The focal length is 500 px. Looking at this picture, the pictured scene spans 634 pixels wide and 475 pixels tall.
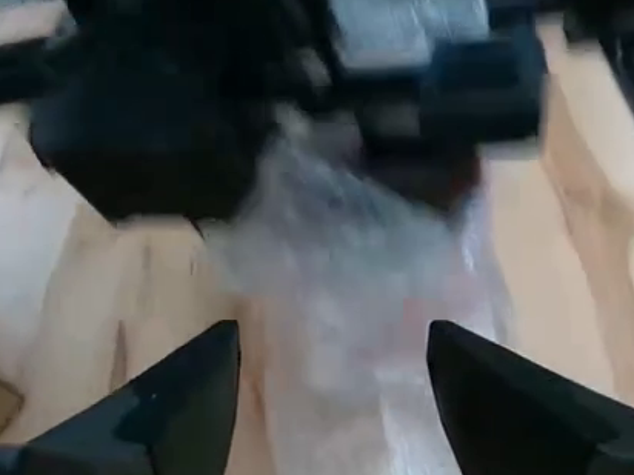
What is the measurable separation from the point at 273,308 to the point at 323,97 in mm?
145

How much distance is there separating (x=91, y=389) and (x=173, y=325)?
0.057 meters

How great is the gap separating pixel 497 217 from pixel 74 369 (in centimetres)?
26.3

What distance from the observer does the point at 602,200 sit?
29.7 cm

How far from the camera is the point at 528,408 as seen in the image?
69 mm

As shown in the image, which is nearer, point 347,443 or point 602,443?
point 602,443

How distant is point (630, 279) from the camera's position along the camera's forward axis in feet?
0.868

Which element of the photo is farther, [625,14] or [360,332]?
[625,14]

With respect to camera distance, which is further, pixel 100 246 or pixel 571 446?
pixel 100 246

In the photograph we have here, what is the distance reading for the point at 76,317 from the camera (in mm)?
297

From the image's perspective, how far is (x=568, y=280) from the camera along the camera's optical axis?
269mm

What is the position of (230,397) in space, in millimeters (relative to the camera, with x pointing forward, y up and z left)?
(91, -30, 16)

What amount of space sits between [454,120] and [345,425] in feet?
0.506

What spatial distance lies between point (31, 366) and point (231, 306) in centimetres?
12.4

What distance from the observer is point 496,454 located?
78mm

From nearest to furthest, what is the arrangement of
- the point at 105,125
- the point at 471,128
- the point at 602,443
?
the point at 602,443 < the point at 105,125 < the point at 471,128

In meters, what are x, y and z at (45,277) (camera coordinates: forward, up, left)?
(0.317, -0.026, 0.179)

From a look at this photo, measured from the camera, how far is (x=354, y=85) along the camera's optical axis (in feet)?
0.568

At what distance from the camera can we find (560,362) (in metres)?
0.243

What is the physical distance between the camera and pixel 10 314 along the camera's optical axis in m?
0.304

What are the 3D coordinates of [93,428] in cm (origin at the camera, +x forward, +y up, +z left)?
(5.8, -2.3, 2.7)

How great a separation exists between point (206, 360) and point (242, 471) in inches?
7.36

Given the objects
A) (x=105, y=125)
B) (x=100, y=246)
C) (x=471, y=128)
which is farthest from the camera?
(x=100, y=246)
